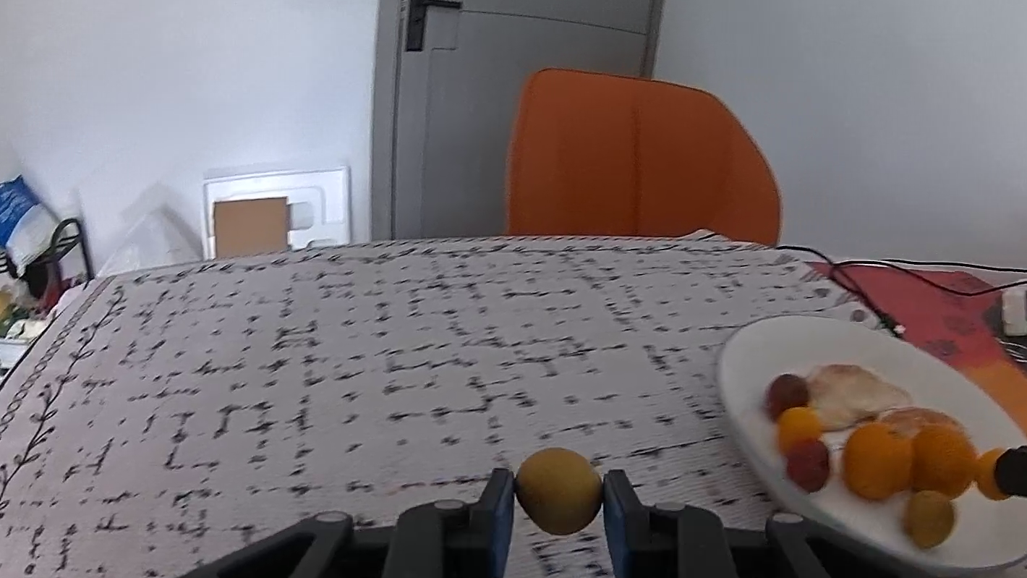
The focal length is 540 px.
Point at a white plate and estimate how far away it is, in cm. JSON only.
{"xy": [991, 536], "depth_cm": 18.8}
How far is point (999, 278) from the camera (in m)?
0.643
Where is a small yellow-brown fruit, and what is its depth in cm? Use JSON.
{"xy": [986, 461], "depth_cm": 17.2}
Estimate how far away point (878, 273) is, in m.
0.571
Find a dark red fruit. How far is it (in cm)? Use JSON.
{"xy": [790, 389], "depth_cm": 26.3}
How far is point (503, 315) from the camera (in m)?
0.341
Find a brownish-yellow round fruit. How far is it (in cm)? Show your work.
Location: (557, 484)
Edges: (528, 513), (590, 466)
Apparent size = sqrt((590 - 528)**2 + (513 - 466)**2) = 78 px
True size ~ 2.1 cm
Depth = focal length * true size / apparent size = 540 * 2.1 / 78 = 14.5 cm
